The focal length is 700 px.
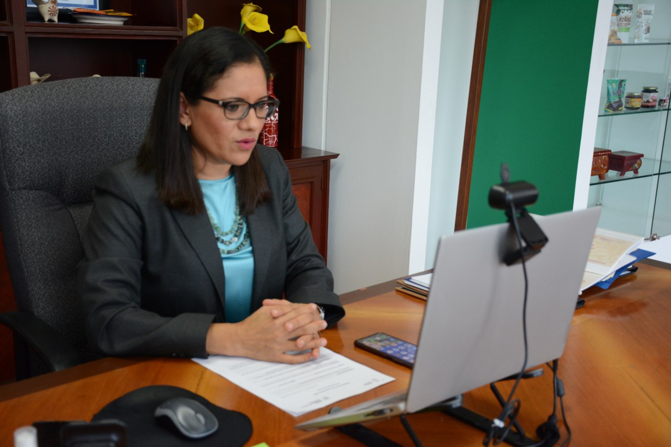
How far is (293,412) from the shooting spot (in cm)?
103

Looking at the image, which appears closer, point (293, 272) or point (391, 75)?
point (293, 272)

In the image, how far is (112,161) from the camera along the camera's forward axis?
1.55 m

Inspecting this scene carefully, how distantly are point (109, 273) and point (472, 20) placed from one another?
2.09m

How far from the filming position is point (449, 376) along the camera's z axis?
2.93ft

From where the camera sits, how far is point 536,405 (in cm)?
110

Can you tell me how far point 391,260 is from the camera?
2.79 meters

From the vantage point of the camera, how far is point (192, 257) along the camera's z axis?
144cm

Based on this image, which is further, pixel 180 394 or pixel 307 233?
pixel 307 233

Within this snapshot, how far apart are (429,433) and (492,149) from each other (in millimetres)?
1924

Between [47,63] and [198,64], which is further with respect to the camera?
[47,63]

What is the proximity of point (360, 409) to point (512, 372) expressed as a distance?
236 mm

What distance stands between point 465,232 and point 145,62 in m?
2.16

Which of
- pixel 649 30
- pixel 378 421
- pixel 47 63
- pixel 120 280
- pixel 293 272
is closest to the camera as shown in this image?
pixel 378 421

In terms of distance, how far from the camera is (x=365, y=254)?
2.90m

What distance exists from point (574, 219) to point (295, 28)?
2.05m

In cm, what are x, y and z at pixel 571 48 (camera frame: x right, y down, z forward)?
(86, -64, 254)

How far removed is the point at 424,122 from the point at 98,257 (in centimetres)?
155

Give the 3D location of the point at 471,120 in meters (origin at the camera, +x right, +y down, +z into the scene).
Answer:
(0.54, -0.41, 2.77)

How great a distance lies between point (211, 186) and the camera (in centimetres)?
154

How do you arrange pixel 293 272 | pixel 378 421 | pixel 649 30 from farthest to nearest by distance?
pixel 649 30, pixel 293 272, pixel 378 421

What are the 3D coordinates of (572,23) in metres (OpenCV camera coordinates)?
(0.86, -0.73, 2.53)

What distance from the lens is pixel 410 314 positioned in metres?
1.44
